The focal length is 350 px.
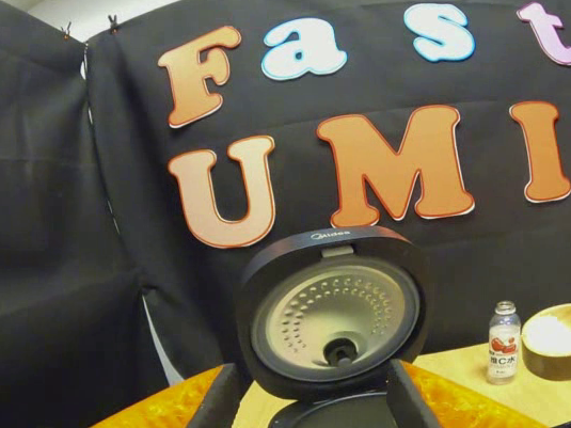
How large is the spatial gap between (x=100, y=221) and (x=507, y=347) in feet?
3.635

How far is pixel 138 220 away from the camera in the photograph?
96.7 cm

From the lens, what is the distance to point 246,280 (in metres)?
0.337

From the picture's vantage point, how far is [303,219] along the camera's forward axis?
33.35 inches

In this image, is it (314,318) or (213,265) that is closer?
(314,318)

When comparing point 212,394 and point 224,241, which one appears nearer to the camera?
point 212,394

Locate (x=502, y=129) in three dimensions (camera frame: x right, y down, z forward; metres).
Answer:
(0.534, -0.248, 0.703)

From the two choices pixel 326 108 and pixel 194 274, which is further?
pixel 194 274

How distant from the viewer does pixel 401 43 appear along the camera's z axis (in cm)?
75.3

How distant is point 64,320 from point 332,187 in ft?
2.532

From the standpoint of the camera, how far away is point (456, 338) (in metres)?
0.770

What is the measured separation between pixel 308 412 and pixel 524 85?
0.947 metres

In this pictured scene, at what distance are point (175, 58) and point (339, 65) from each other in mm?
498

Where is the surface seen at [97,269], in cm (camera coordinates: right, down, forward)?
(-53.9, 17.2, 86.0)

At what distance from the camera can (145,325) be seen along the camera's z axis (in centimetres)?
96.6

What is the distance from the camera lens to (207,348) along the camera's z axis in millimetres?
999

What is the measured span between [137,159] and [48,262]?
0.440 m

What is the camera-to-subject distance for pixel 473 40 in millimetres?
702

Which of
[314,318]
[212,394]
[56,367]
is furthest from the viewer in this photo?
[56,367]

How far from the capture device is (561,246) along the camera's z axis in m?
0.653

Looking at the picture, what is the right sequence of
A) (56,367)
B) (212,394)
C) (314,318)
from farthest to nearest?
(56,367) > (314,318) > (212,394)

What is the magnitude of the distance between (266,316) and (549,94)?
91.6 centimetres

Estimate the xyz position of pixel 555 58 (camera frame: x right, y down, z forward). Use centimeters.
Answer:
(73.5, -51.2, 62.2)
